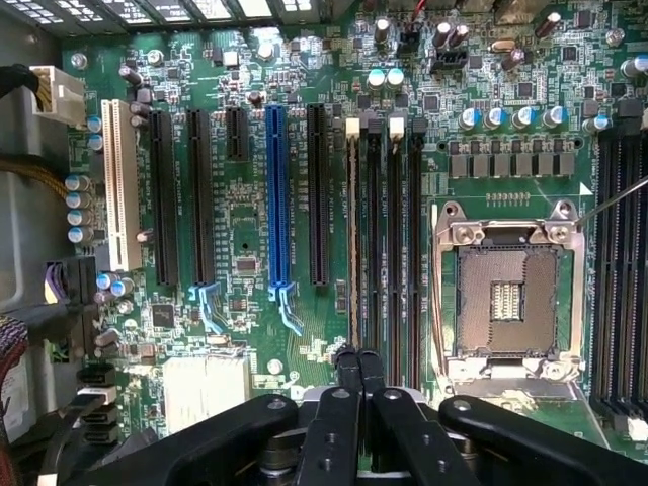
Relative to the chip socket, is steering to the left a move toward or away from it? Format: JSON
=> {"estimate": "away from"}
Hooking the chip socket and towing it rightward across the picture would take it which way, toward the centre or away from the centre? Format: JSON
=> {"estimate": "away from the centre"}
